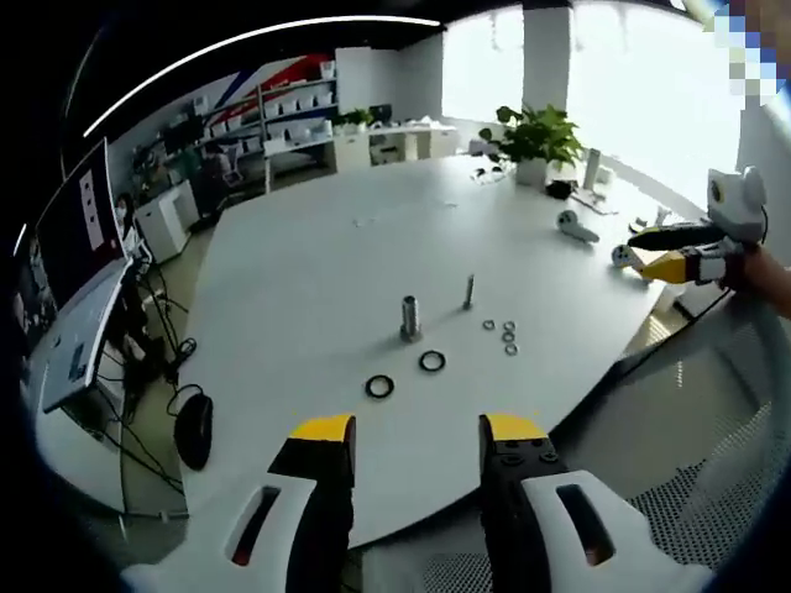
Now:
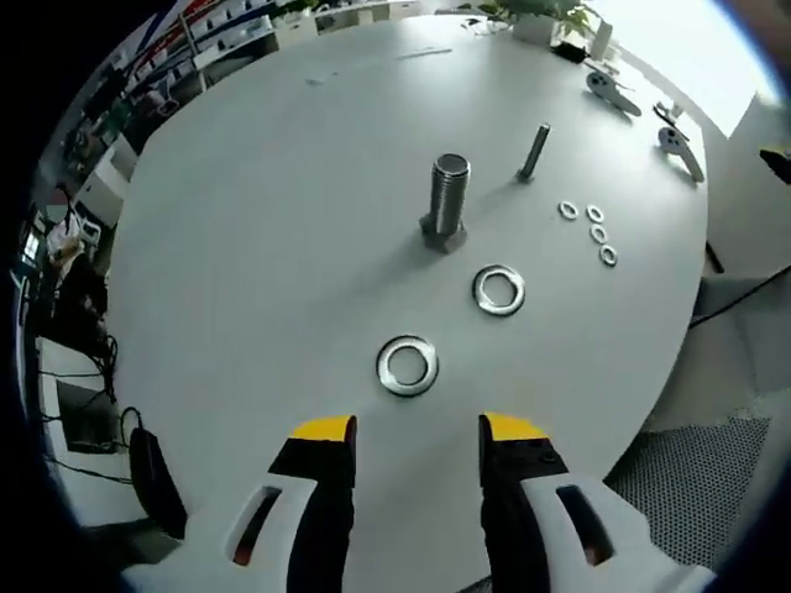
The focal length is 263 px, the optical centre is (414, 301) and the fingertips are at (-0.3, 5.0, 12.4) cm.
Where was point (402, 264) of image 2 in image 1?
[386, 345]
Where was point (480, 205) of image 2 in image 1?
[434, 321]
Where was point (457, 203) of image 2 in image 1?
[413, 319]
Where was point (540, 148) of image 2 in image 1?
[471, 289]
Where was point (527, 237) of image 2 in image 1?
[457, 338]
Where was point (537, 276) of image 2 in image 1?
[459, 356]
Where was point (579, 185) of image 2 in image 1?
[505, 308]
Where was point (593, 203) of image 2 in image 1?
[512, 318]
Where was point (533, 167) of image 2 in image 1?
[469, 299]
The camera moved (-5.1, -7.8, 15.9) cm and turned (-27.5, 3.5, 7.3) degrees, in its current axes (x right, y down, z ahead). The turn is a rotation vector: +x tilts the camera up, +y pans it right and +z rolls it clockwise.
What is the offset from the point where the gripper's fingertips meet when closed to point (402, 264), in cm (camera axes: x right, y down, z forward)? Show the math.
Same point in image 1: (386, 345)
Lens distortion: small
Without the rotation = (386, 345) rotated by (27.5, -3.5, -7.3) degrees = (366, 220)
Shift in y = 220 - 264 = -44 px
Pixels from centre = 220 - 301 = -81 px
Depth = (focal length × move down - pixels from centre × move ahead) / shift = (263 × (-7.8) - (-81) × 15.9) / (-44) = (-2051.4 - (-1287.9)) / (-44) = -763.5 / (-44) = 17.4 cm
Right of the camera = (x - centre x) × depth / focal length = (402 - 414) × 17.4 / 263 = -0.8 cm
Down from the camera = (y - centre y) × depth / focal length = (264 - 301) × 17.4 / 263 = -2.4 cm
From the fingertips = (right, down, depth) - fingertips = (-0.8, -2.4, 17.4) - (-0.3, 5.0, 12.4) = (-0.5, -7.4, 5.0) cm
Would the fingertips close on that exact spot? no
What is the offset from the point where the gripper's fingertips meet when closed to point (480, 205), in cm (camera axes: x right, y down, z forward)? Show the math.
Same point in image 1: (434, 321)
Lens distortion: small
Without the rotation = (434, 321) rotated by (27.5, -3.5, -7.3) degrees = (413, 187)
Shift in x = 413 - 480 = -67 px
Pixels from centre = 413 - 414 = -1 px
Depth = (focal length × move right - pixels from centre × move ahead) / shift = (263 × (-5.1) - (-1) × 15.9) / (-67) = (-1341.3 - (-15.9)) / (-67) = -1325.4 / (-67) = 19.8 cm
Right of the camera ≈ 5.3 cm
Down from the camera ≈ -7.8 cm
From the fingertips = (right, down, depth) - fingertips = (5.3, -7.8, 19.8) - (-0.3, 5.0, 12.4) = (5.6, -12.8, 7.4) cm
Would the fingertips close on that exact spot? no
